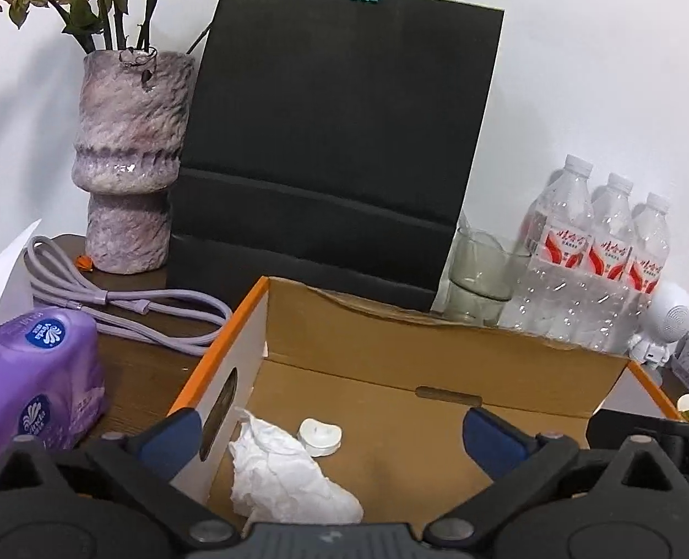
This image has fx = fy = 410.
> How far apart are the spot at pixel (109, 56) and the spot at pixel (570, 200) in real space, point to point?
around 19.5 in
> How far apart are the spot at pixel (304, 485) and the spot at pixel (342, 494) in real space, point to point?
around 0.8 in
> How far apart are the spot at pixel (269, 335) and the spot at pixel (345, 351) in real space, point to point?
around 2.3 in
